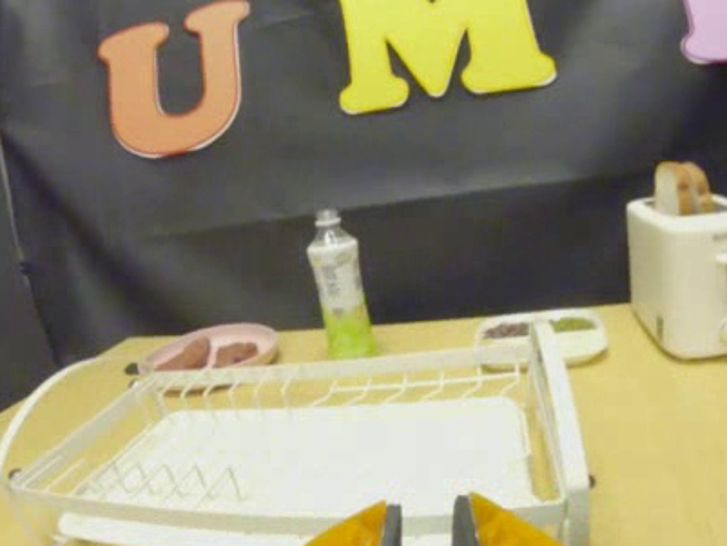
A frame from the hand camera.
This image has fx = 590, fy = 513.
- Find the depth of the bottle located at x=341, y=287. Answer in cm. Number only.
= 69.8
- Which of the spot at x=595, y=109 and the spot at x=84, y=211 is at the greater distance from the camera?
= spot at x=84, y=211
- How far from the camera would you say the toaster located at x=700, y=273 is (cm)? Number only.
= 51.6
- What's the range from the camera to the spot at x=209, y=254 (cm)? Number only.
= 101.5
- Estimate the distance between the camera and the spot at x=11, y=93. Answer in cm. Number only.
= 100.9
